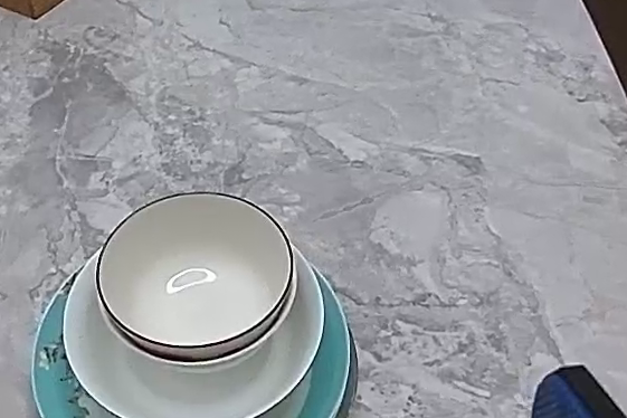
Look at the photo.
I want a half-size crop that includes the white bowl at (x=199, y=271). Which half do I discard, left or right? Format: JSON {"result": "right"}
Does the white bowl at (x=199, y=271) lie within pixel columns width / 2 to width? Format: JSON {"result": "no"}
